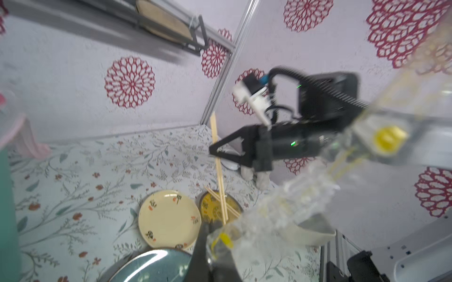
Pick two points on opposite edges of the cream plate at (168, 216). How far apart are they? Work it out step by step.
True span: about 15.0 cm
Opposite edges: (138, 217), (200, 220)
Span in the image = sqrt((200 - 138)^2 + (220 - 217)^2) = 62 px
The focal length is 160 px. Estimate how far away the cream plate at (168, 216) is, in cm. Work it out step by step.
Depth = focal length * true span / span in the image = 160 * 15.0 / 62 = 38.7 cm
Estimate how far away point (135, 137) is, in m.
0.568
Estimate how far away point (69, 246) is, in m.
0.276
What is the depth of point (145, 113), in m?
0.633
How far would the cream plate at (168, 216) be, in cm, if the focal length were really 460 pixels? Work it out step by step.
Depth = focal length * true span / span in the image = 460 * 15.0 / 62 = 111.3 cm
